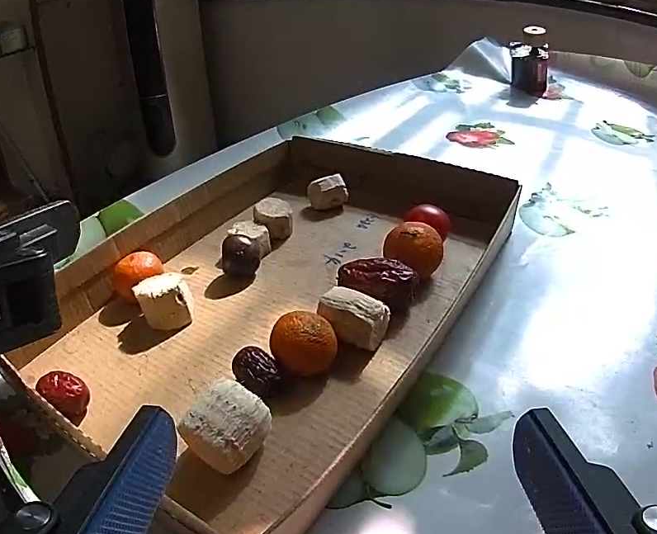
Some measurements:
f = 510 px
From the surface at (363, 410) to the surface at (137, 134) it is 211.0 centimetres.
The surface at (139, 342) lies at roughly 27.1 centimetres from the camera.
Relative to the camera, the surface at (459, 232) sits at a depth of 34.7 centimetres.
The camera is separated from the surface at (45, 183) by 186.7 centimetres.
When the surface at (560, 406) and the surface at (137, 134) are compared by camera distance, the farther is the surface at (137, 134).
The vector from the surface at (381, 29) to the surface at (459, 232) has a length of 140.9 centimetres.
